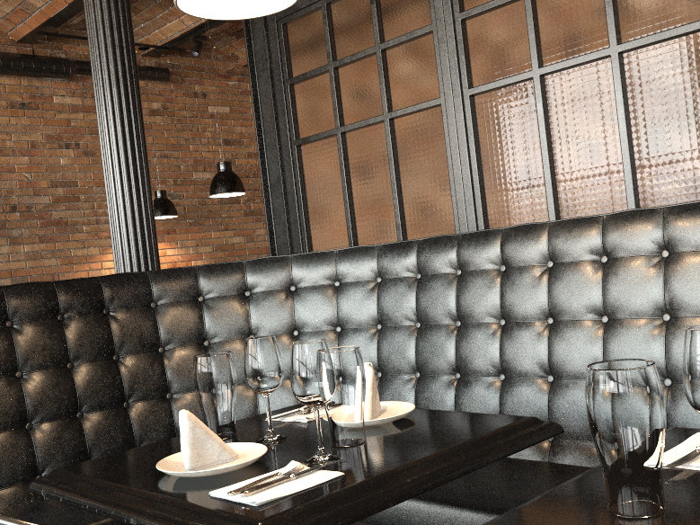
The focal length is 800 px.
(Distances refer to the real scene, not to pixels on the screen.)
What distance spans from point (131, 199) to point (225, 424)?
184 cm

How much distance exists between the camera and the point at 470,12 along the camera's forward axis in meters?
3.11

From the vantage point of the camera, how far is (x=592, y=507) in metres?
1.15

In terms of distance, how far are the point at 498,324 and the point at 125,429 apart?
4.46ft

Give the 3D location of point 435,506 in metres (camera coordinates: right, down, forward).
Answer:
(0.22, 0.64, 2.08)

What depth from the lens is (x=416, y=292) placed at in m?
2.82

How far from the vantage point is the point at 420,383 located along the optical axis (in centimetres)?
275

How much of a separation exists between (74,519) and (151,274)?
1.03 metres

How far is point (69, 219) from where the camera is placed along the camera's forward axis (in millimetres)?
7491

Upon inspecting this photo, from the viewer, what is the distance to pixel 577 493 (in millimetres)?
1222

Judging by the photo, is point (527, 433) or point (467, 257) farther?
point (467, 257)

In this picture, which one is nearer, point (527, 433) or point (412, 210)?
point (527, 433)

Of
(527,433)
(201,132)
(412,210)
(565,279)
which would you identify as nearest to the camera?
(527,433)

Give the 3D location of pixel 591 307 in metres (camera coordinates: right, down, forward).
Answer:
(0.70, 0.13, 2.31)

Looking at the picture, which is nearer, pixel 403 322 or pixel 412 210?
pixel 403 322

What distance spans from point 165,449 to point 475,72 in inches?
77.1

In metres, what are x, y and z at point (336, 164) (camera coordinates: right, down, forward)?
(-0.06, -0.46, 3.75)

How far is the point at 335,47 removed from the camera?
369cm

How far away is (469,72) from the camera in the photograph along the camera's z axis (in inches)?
124

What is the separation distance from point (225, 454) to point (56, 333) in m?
1.33

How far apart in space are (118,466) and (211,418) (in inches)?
9.8

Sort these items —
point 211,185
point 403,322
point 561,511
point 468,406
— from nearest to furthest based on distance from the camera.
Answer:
point 561,511, point 468,406, point 403,322, point 211,185

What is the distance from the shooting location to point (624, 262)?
2.25 meters
